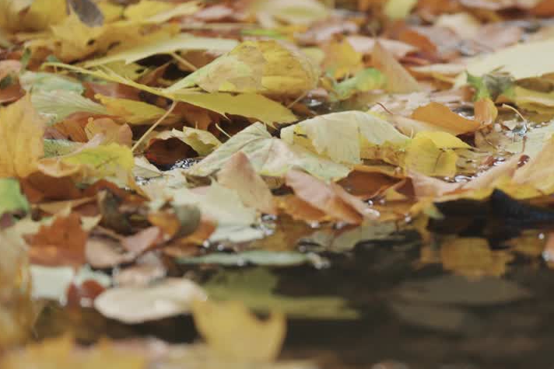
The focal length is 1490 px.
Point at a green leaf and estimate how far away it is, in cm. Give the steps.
Pixel: (271, 301)
Edges: (201, 285), (358, 315)
Size in the image = sqrt((358 - 201)^2 + (315 - 285)^2) = 160 px
Physical size: about 8.8 cm
Distance from the camera = focal length * physical size / size in the image = 1490 * 8.8 / 160 = 82.0 cm
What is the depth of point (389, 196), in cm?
95.2
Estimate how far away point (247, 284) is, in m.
0.833
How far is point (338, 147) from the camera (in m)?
0.971
